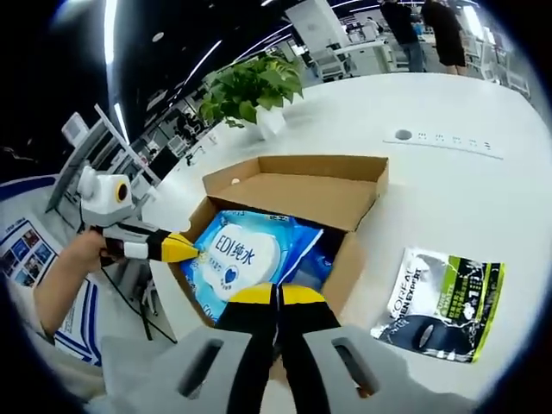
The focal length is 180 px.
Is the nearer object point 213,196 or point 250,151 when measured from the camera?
point 213,196

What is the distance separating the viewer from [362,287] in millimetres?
182

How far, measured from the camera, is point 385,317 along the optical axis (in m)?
0.14

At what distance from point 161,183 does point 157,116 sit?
17.768 ft

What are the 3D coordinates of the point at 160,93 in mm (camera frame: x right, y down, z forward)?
(-3727, -3547, 4157)

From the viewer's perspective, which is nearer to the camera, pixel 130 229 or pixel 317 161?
pixel 130 229

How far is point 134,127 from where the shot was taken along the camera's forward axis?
4.37 meters

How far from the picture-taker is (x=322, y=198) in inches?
8.89

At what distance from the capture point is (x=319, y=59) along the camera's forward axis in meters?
2.30

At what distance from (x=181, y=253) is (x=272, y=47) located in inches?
262.62

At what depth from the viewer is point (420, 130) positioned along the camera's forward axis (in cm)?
27.8

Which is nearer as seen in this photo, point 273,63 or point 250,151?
point 273,63

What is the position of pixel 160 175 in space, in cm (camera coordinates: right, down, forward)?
(-167.9, -41.0, 222.9)

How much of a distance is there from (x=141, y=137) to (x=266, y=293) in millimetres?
6882

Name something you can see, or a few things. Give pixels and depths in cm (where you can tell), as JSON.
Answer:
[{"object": "green-and-black pouch", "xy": [440, 302]}, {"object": "potted plant", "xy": [250, 86], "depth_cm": 46.3}, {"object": "pack", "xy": [241, 254], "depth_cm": 15.7}, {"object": "white table", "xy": [483, 198]}]

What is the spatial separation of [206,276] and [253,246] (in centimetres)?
6.9

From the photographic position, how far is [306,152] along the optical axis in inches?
17.28

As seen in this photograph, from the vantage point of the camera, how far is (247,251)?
155mm
